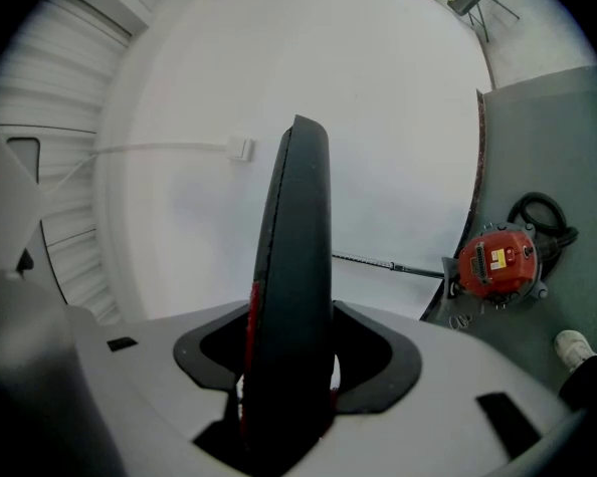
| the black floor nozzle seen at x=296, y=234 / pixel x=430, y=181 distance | 33.2 in |
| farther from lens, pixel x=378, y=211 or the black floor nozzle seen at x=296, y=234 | Pixel x=378, y=211 |
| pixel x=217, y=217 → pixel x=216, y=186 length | 5.4 in |
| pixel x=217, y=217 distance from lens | 24.8 in |
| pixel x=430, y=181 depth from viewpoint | 22.5 in |
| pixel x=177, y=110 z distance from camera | 18.3 in |
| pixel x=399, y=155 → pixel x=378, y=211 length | 10.8 in |
